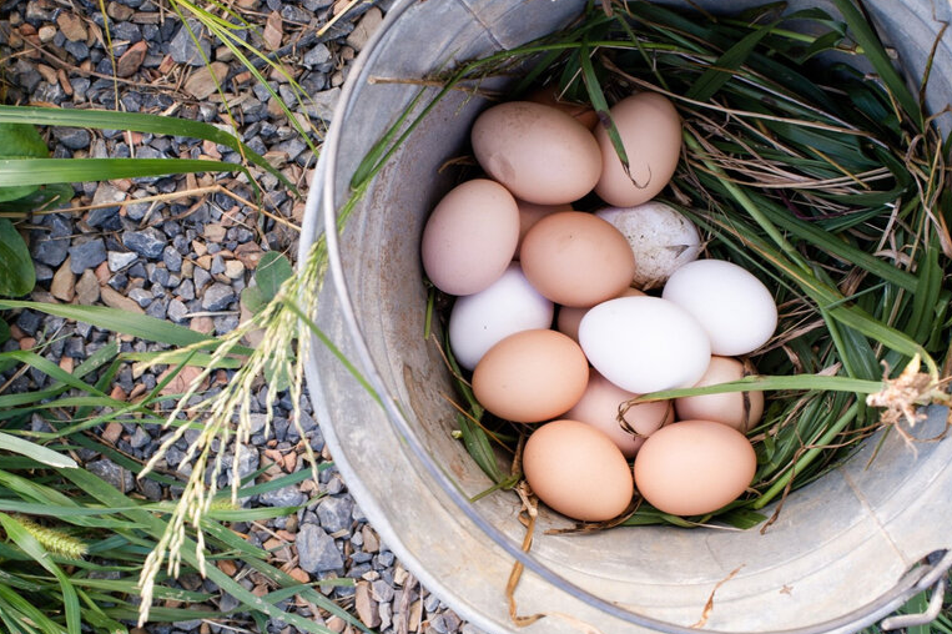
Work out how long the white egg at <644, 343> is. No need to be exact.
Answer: That's around 2 inches.
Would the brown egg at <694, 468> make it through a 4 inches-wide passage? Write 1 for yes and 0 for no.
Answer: 1
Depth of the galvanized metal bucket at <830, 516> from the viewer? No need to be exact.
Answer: It's roughly 23 inches from the lens.
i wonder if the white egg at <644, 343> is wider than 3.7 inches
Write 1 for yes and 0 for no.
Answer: 0
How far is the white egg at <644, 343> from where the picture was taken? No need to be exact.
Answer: It's about 23 inches away.
